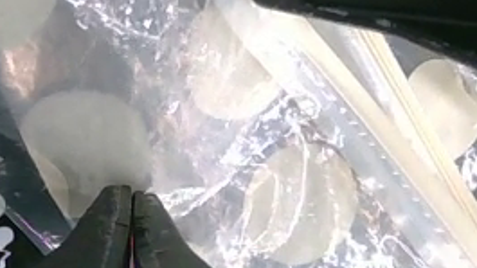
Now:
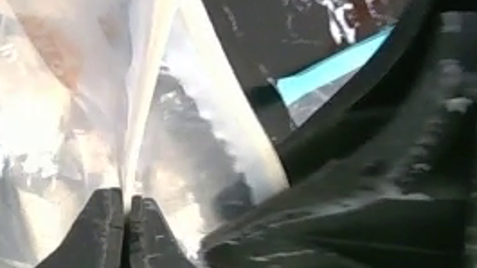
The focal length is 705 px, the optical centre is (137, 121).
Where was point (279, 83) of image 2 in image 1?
out of view
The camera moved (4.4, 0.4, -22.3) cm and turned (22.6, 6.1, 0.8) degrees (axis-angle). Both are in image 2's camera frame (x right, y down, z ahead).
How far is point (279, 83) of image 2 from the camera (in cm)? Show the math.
In image 1: out of view, so can't triangulate
Depth by eye ≈ 42.8 cm
